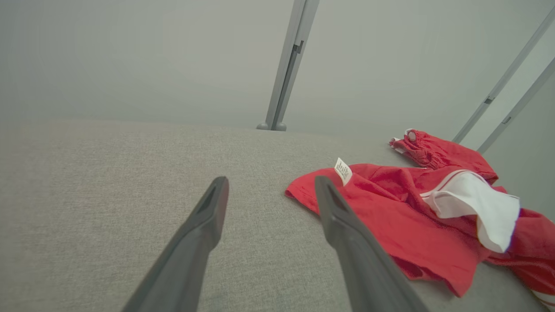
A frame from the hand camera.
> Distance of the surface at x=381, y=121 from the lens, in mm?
~913 millimeters.
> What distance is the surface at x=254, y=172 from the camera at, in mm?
~292 millimeters.
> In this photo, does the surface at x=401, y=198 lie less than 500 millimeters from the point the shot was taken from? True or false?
True.
